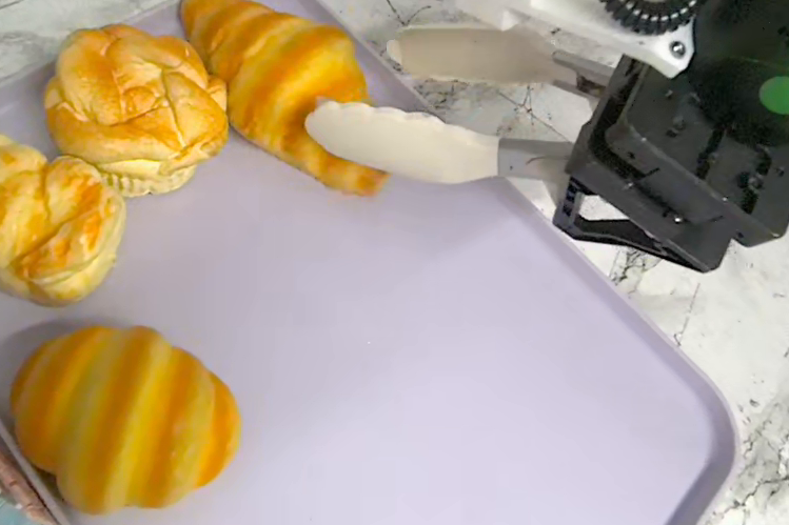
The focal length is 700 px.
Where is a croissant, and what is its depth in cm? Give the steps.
Pixel: (281, 56)
Edge pixels: (255, 142), (321, 24)
Size in pixels = √((321 - 255)² + (142 - 24)²) = 135 px
Physical size ≈ 6.9 cm
Depth = focal length · physical size / size in pixels = 700 · 6.9 / 135 = 35.8 cm
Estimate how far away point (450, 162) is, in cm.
30.4
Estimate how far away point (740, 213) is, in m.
0.231
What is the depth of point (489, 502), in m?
0.317
